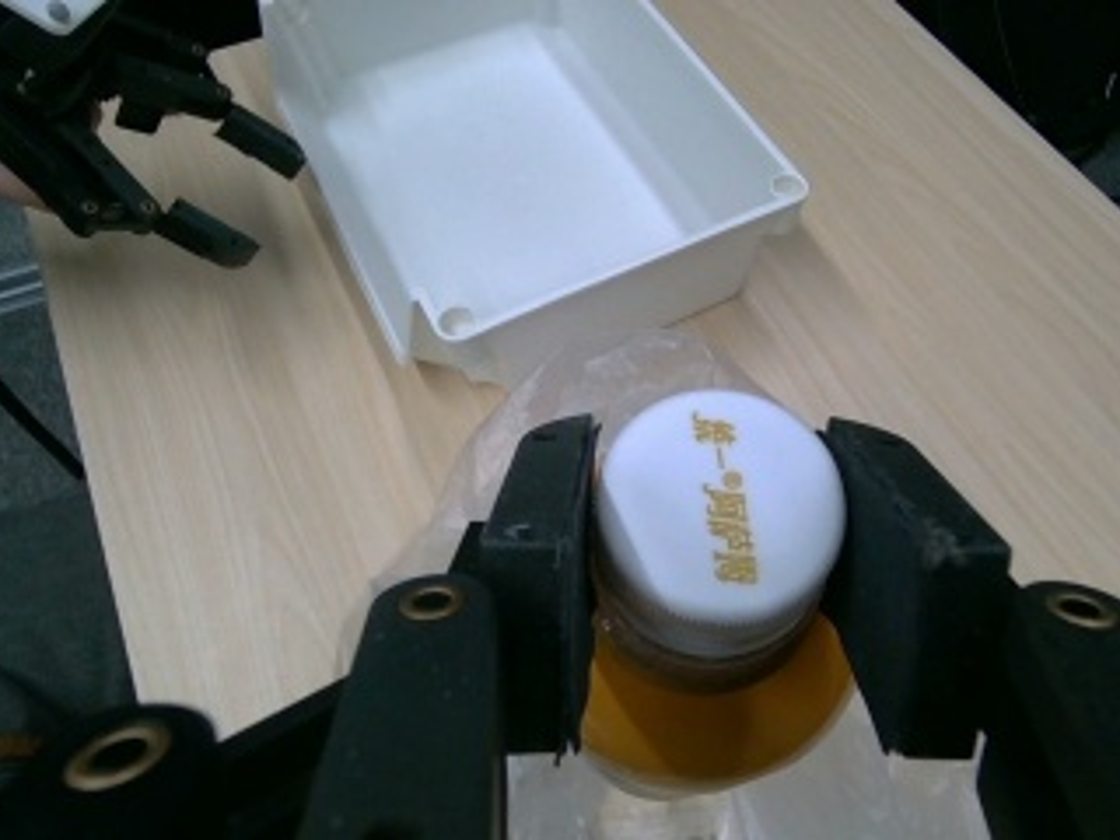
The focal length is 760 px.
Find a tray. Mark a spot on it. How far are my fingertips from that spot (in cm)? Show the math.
Where the fingertips would meet: pixel (692, 464), depth ≈ 11.2 cm
Tray: pixel (418, 316), depth ≈ 34.0 cm
Ahead = object depth - fingertip depth = 34.0 - 11.2 = 22.8 cm
Right of the fingertips ≈ -10.5 cm
Down from the fingertips ≈ -5.3 cm
Total distance = √(ahead² + right² + down²) = √(22.8² + (-10.5)² + (-5.3)²) = 25.7 cm
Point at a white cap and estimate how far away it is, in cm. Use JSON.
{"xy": [722, 512], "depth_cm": 8.2}
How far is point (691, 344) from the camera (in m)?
0.301
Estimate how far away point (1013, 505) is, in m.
0.384
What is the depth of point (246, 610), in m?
0.347
